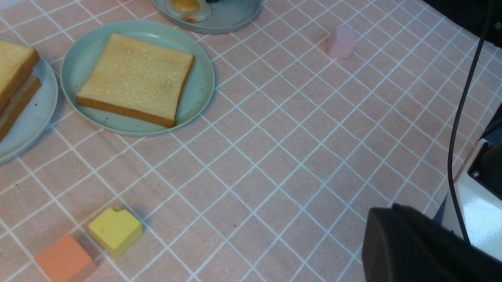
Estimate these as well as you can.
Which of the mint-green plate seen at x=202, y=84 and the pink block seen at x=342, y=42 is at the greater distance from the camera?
the pink block
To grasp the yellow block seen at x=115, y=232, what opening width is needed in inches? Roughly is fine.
2 inches
